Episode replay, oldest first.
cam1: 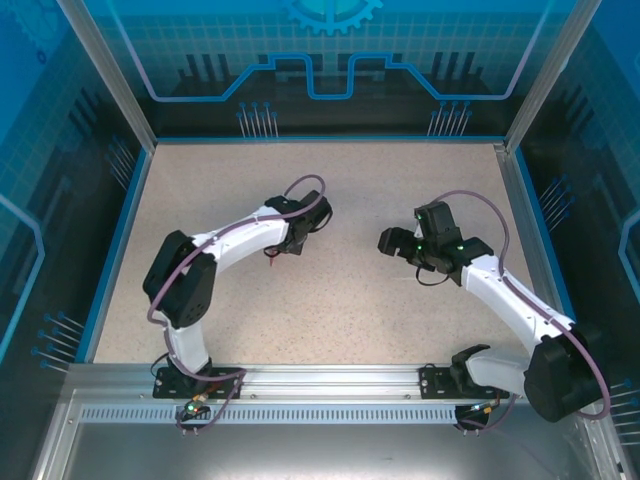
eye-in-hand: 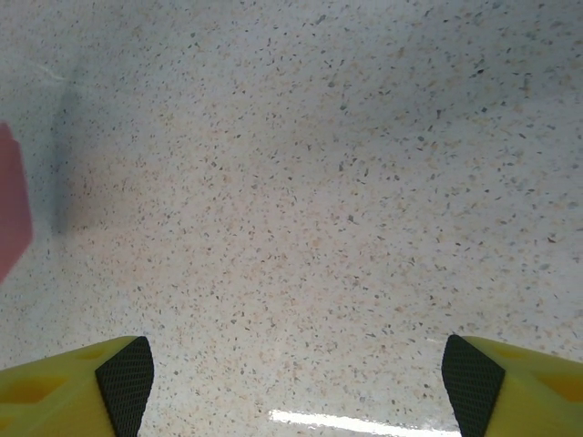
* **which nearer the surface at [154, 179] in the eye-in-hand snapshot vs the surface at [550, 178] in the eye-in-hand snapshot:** surface at [550, 178] in the eye-in-hand snapshot
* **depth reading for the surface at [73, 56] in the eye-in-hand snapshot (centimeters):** 34.7
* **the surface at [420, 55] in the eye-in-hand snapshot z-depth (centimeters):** 19.7
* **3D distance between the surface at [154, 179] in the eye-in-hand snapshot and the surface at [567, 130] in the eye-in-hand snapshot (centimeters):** 27.2
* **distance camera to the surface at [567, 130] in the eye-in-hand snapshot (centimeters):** 16.5
